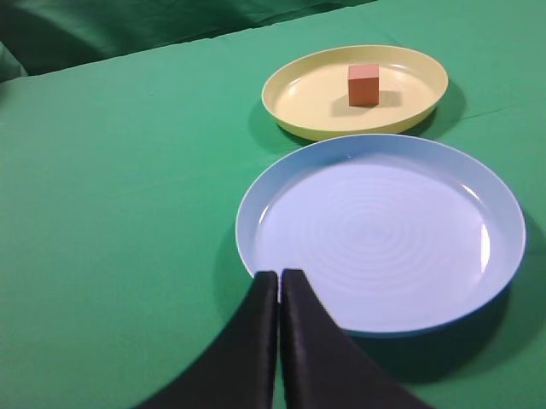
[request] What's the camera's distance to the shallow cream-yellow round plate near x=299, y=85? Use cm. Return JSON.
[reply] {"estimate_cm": 51.5}
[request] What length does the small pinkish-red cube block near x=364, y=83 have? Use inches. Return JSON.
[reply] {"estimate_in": 1.8}
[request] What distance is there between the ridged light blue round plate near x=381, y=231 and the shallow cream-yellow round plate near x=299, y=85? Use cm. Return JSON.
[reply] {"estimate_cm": 26.0}
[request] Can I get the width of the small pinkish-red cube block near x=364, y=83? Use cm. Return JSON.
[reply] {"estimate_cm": 3.1}
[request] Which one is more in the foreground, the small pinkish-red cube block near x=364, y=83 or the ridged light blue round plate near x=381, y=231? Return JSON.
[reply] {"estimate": "ridged light blue round plate"}
